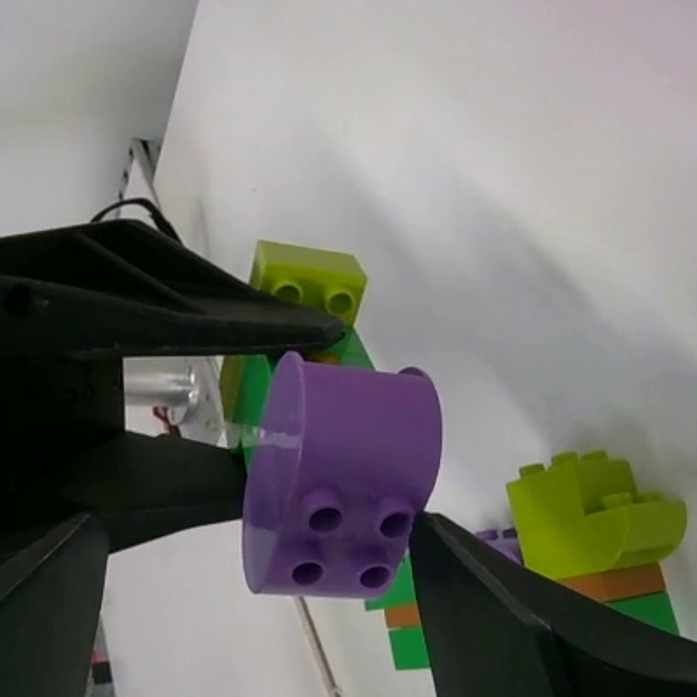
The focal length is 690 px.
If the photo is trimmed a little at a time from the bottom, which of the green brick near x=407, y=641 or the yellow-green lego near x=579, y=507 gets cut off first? The green brick
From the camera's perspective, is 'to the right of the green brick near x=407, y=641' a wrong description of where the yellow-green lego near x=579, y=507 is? No
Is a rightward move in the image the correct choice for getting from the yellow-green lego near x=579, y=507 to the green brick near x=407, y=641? No
